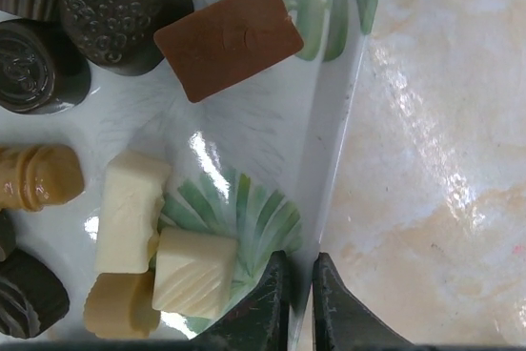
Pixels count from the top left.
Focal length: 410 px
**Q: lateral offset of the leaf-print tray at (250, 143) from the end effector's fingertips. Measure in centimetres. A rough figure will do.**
2 cm left or so.

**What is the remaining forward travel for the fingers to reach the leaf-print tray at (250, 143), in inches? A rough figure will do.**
1 in from the fingertips.

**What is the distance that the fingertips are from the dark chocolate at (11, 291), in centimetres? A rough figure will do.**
Looks like 10 cm.

